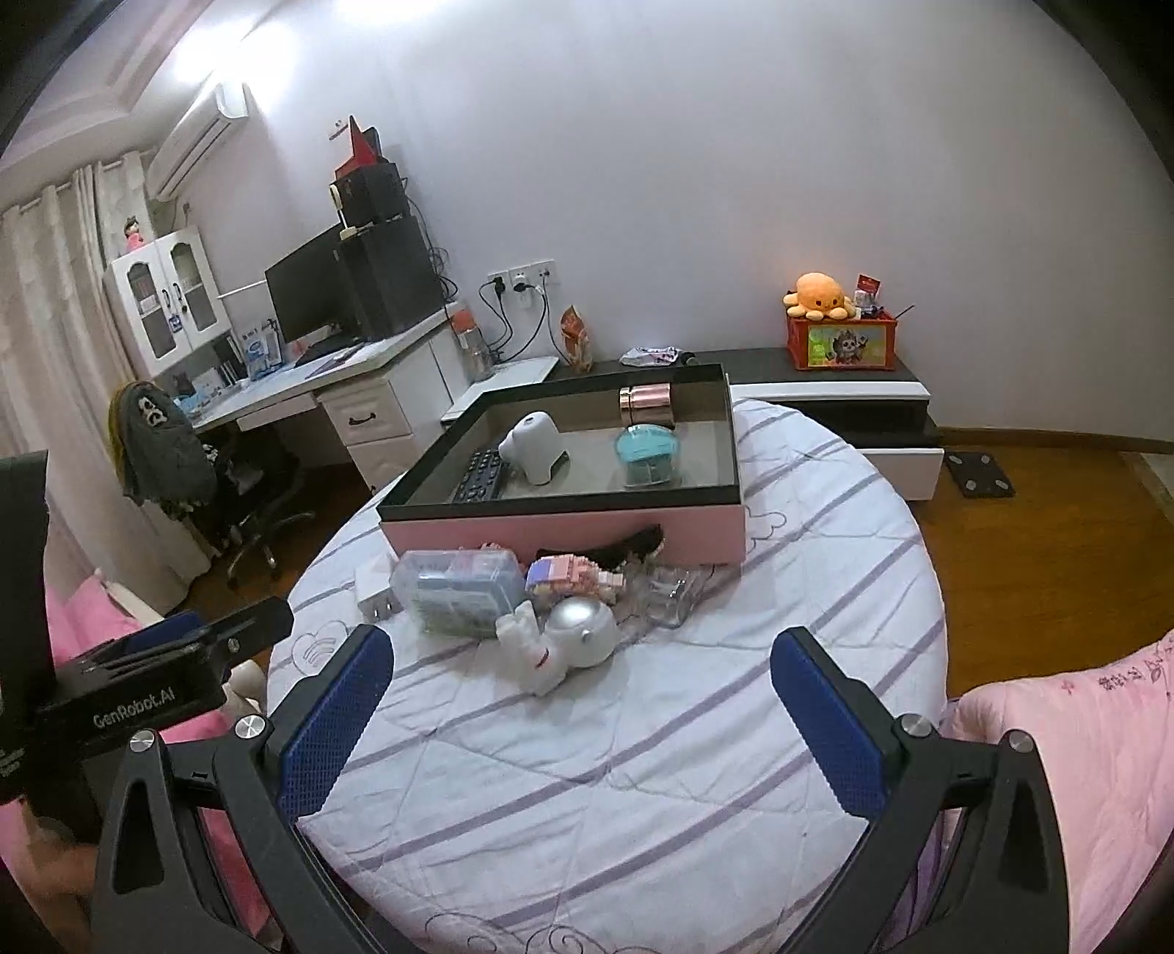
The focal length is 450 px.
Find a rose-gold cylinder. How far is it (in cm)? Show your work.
Location: (646, 402)
Endpoints: (620, 410), (671, 405)
Span in pixels = sqrt((671 - 620)**2 + (410 - 405)**2) = 51 px
Physical span ~ 5.1 cm
Distance = focal length * physical span / span in pixels = 450 * 5.1 / 51 = 45.0 cm
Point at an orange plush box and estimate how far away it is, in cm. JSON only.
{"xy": [866, 343], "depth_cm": 106.3}
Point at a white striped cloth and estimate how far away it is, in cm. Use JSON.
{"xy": [650, 806], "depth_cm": 18.6}
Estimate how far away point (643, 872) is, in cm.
15.8
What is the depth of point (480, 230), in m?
1.33
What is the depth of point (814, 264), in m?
1.15
